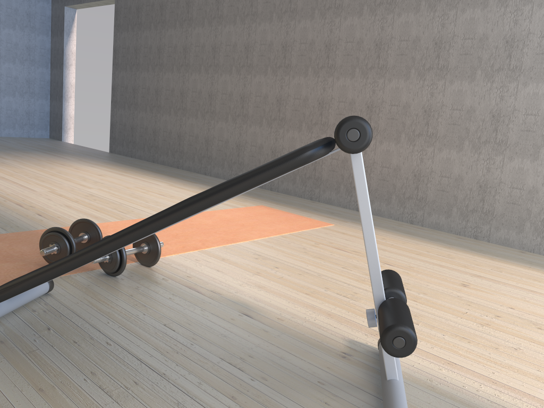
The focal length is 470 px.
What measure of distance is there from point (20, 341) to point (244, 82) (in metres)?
3.85

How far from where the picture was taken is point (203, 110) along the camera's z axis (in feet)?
17.3

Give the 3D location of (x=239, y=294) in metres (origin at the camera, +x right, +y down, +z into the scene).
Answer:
(-0.13, 0.37, 1.93)

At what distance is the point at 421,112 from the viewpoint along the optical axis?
3641mm

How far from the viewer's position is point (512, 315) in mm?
2016

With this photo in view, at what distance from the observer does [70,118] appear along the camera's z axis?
7601 mm

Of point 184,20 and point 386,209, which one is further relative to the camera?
point 184,20

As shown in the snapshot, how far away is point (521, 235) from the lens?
323 cm

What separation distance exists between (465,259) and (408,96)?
145 cm

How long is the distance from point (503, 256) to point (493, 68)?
1.31 meters

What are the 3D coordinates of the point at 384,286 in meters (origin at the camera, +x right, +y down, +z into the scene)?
(0.32, 0.23, 1.33)

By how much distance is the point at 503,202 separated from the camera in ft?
10.8

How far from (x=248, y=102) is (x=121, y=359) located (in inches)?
149

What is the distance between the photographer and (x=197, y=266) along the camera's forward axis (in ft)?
7.30

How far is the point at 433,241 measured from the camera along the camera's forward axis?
3223 mm

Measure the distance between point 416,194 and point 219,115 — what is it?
2390mm

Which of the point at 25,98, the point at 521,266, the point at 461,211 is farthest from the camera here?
the point at 25,98

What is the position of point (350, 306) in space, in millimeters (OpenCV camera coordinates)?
(321, 419, 1931)

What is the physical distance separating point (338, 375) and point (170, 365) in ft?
1.61

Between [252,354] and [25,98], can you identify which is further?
[25,98]

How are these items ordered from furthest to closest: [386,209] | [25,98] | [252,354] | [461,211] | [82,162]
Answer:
[25,98] > [82,162] > [386,209] > [461,211] > [252,354]

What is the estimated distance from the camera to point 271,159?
15.3 feet

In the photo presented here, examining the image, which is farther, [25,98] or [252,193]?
[25,98]
